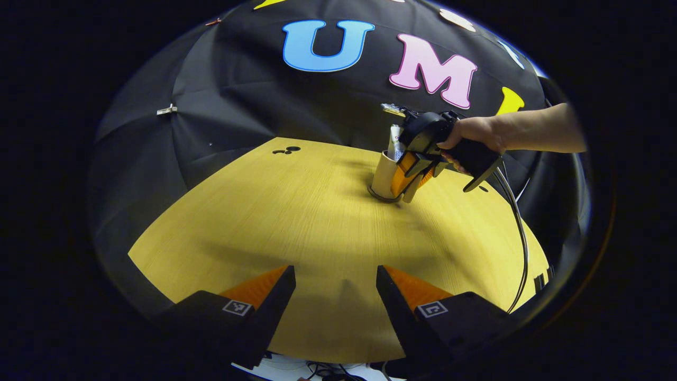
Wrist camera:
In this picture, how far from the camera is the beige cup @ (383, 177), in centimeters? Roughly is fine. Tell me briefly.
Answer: The beige cup @ (383, 177) appears at a camera distance of 36cm.
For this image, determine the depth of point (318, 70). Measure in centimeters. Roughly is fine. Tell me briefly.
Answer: The depth of point (318, 70) is 43cm.
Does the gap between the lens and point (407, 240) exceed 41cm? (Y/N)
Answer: N
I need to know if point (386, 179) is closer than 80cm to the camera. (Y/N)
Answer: Y
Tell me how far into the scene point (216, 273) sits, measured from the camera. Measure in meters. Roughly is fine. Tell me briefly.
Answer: The z-distance from the camera to point (216, 273) is 0.17m.
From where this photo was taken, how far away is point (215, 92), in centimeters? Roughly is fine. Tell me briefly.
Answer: The distance from the camera to point (215, 92) is 40cm.
